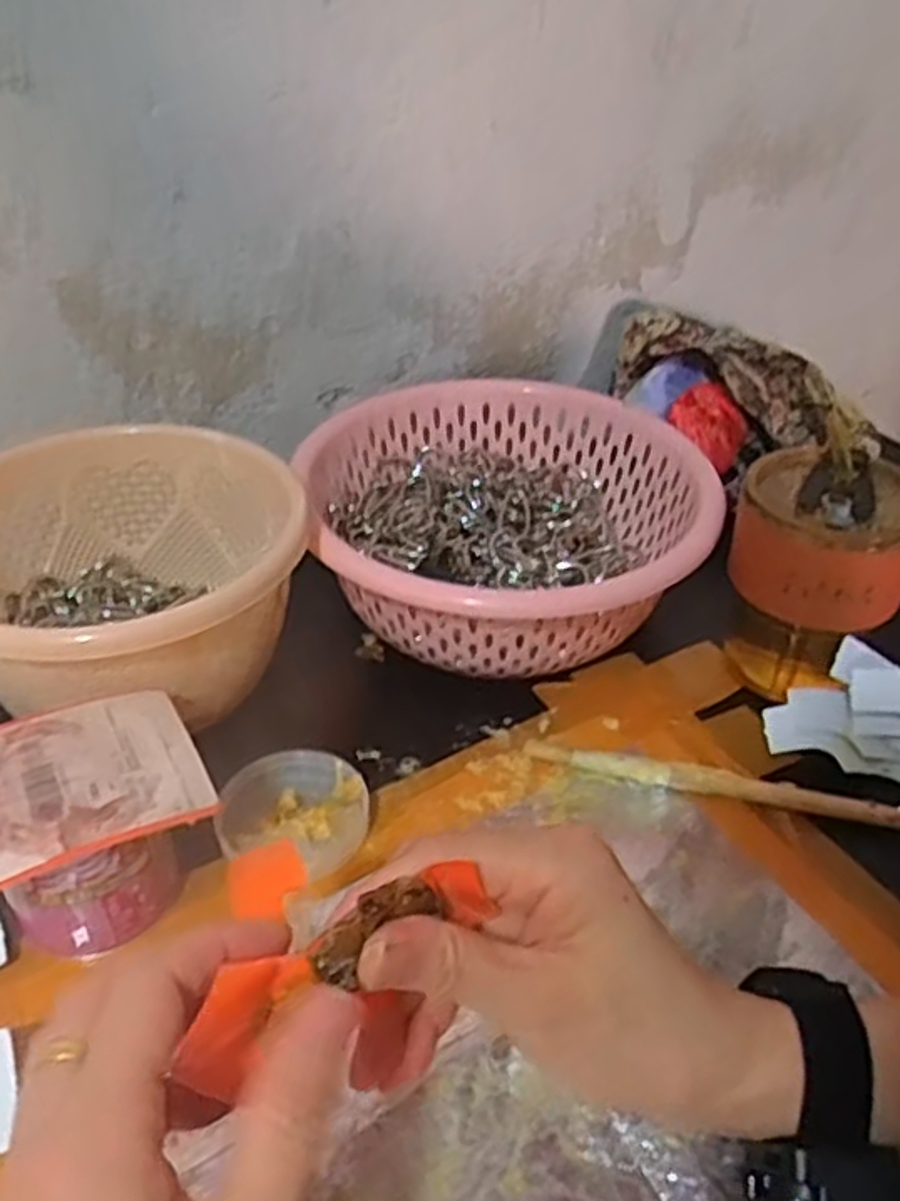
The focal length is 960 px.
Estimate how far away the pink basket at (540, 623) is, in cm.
54.1
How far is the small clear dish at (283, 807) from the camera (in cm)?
42.2
